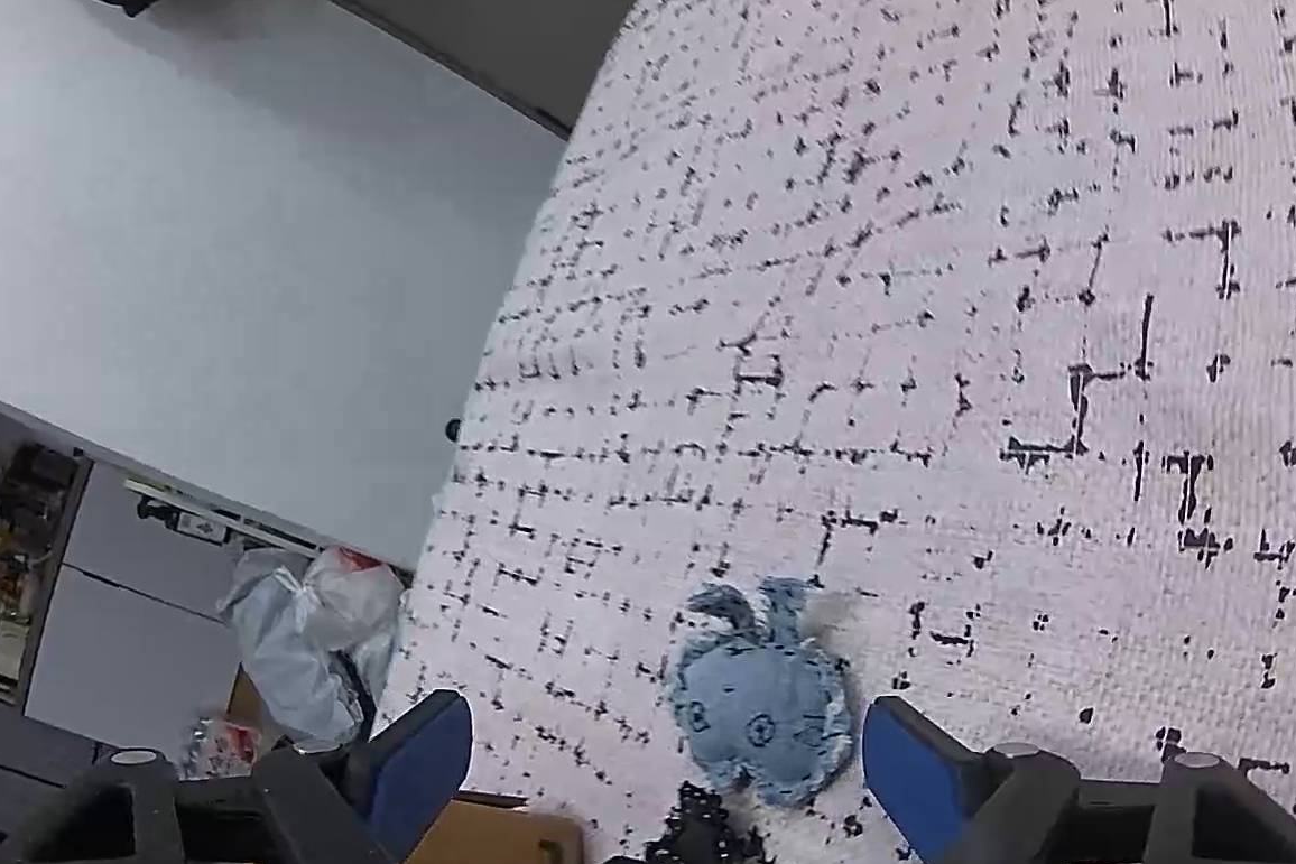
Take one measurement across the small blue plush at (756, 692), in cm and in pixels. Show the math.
Real span ≈ 6.4 cm
Endpoints: (735, 589), (780, 806)
Span in the image = √((780 − 735)² + (806 − 589)²) = 222 px
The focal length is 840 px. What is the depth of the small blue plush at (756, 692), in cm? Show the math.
Depth = focal length × real span / span in the image = 840 × 6.4 / 222 = 24.2 cm
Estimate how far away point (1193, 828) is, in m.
0.067
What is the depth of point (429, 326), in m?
1.431
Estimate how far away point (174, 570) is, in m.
2.157
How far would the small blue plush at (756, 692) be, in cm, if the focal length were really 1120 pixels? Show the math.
Depth = focal length × real span / span in the image = 1120 × 6.4 / 222 = 32.3 cm
